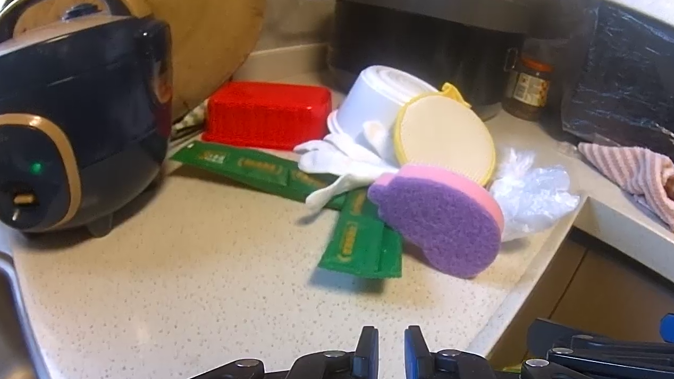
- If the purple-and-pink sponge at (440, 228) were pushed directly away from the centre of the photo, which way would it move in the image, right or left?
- Right
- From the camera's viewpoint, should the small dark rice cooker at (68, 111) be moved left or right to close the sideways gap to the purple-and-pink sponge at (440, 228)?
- Right
